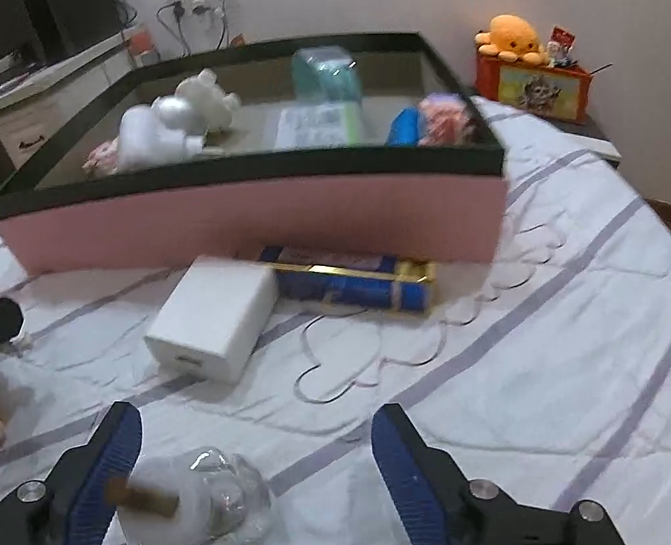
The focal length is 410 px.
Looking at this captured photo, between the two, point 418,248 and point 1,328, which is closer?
point 1,328

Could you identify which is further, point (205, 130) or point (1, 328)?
point (205, 130)

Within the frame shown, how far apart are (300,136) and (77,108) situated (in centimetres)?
106.2

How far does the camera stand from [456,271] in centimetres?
18.8

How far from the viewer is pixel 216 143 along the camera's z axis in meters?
0.30

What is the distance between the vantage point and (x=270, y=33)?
1.18m

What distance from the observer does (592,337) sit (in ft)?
0.50

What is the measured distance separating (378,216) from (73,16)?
4.285 ft

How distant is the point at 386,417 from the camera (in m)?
0.10

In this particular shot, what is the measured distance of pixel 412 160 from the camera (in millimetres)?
160

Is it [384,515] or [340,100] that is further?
[340,100]

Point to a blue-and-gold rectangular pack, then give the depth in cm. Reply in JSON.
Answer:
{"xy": [355, 284], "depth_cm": 17.0}

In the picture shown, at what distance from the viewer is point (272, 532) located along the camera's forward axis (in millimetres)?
111

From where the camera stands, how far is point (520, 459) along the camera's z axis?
122mm

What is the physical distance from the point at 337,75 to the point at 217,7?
46.25 inches

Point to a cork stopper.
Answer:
(143,499)

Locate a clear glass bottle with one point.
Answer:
(196, 509)

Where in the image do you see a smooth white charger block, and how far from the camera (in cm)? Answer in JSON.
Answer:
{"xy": [216, 317], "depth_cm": 15.5}

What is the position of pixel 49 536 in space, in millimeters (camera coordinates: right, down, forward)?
(-49, 48, 48)

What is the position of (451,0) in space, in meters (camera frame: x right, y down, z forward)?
(0.399, -0.832, 1.028)

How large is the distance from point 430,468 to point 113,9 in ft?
5.04
